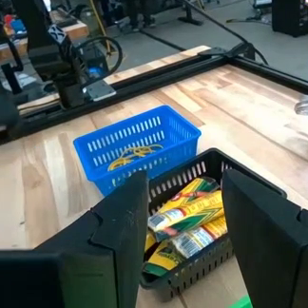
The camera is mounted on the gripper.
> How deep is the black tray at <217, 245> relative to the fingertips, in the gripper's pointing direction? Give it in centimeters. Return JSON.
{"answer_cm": 13}
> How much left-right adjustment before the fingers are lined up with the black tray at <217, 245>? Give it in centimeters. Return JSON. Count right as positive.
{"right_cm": 4}
